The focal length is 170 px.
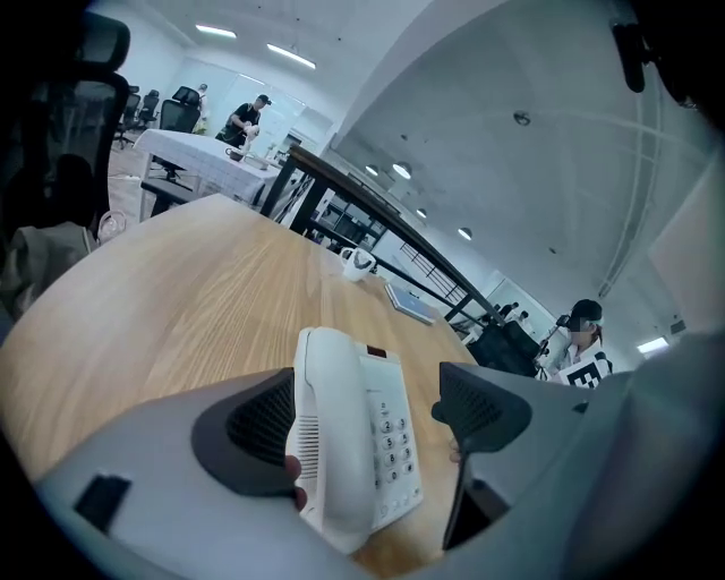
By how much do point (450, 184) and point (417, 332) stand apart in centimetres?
497.0

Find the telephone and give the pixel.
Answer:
(350,436)

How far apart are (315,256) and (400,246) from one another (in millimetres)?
6568

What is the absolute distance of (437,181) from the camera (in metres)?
4.222

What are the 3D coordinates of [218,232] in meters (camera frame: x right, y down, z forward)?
(-0.320, -0.119, 0.302)

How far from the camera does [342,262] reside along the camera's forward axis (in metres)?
0.546

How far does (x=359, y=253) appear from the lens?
0.511 metres

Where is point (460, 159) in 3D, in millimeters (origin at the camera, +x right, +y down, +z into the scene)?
(2108, -2778, 2926)

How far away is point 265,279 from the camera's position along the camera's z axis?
306 millimetres

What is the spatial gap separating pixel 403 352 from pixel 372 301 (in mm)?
181

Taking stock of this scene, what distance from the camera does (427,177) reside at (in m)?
4.315

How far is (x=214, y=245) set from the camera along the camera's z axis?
0.271 meters

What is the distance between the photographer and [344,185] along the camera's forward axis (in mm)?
630

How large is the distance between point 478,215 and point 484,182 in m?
1.331

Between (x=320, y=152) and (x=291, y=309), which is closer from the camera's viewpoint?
(x=291, y=309)

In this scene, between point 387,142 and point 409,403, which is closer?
point 409,403

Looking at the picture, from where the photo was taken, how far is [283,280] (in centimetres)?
34.0

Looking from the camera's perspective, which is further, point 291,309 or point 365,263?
point 365,263
